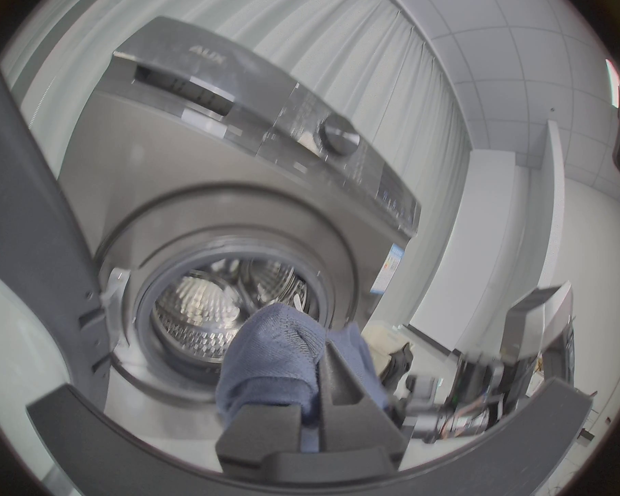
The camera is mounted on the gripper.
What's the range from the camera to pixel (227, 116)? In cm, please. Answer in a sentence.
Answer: Pixel (227, 116) has a depth from the camera of 14.5 cm.
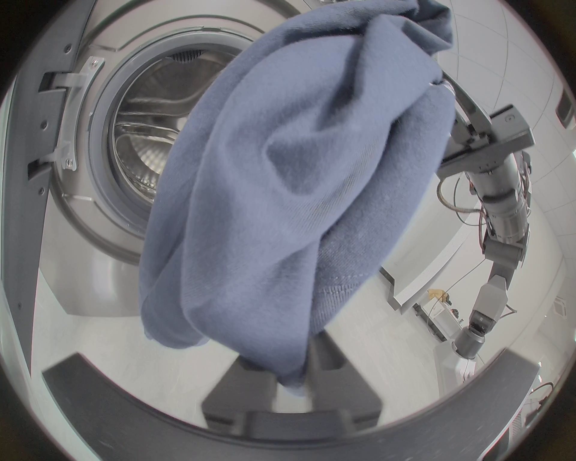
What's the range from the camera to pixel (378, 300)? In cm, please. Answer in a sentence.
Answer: Pixel (378, 300) has a depth from the camera of 133.3 cm.
